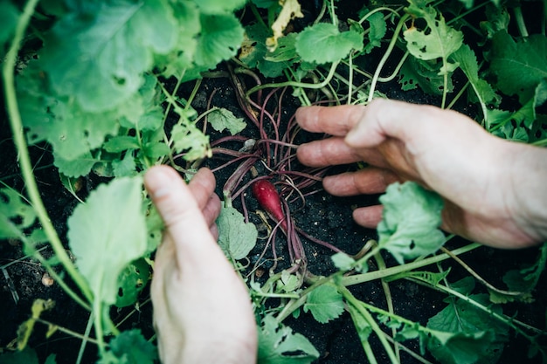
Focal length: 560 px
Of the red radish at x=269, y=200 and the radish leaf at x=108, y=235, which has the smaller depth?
The radish leaf.
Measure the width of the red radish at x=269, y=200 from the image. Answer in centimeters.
1.7 centimeters.
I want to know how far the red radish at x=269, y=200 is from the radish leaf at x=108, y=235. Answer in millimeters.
179 millimeters.
